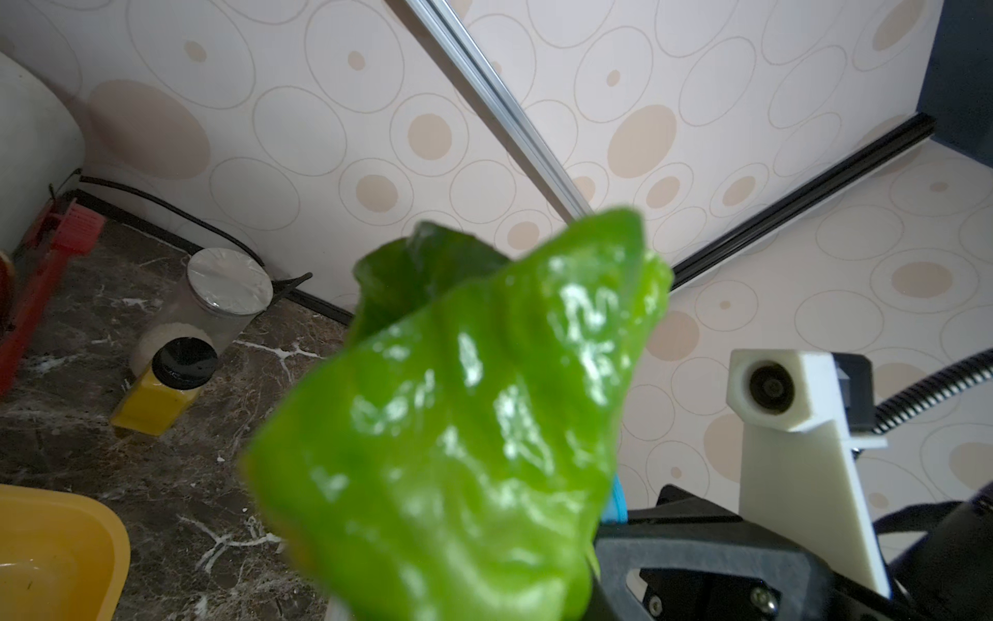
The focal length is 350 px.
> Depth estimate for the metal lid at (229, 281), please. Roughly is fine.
32 centimeters.
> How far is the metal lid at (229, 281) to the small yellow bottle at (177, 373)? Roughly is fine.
8 centimeters.
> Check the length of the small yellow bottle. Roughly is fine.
11 centimeters.
